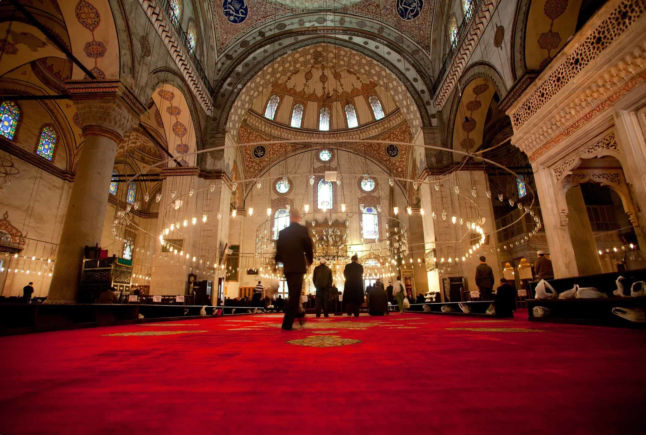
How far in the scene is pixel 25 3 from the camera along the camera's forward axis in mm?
8133

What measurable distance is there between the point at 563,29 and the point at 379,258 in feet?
35.5

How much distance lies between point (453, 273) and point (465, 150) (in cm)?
434

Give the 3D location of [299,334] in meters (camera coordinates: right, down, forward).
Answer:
(-0.19, 0.94, 2.54)

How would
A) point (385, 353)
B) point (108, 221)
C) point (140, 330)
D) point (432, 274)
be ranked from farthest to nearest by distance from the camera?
point (108, 221)
point (432, 274)
point (140, 330)
point (385, 353)

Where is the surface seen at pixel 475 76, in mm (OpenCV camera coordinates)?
(4418, -4073, 9164)

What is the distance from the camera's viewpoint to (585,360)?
4.17ft

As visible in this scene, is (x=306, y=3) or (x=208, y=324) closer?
(x=208, y=324)

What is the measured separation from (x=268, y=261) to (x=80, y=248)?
377 inches

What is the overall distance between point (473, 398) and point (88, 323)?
4537mm

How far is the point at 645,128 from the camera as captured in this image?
3682 millimetres

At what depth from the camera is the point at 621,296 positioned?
2.90m

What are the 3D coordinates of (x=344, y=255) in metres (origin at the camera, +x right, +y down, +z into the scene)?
(0.92, 1.62, 13.52)

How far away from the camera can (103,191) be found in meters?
6.36

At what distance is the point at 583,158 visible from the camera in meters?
4.68

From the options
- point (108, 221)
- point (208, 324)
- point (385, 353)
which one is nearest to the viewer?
point (385, 353)

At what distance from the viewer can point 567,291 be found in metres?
3.63

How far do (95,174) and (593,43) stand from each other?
849cm

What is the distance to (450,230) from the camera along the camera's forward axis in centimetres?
1078

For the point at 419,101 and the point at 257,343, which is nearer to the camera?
the point at 257,343

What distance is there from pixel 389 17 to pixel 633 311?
1311 cm

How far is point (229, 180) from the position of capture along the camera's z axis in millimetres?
12164

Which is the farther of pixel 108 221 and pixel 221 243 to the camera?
pixel 108 221
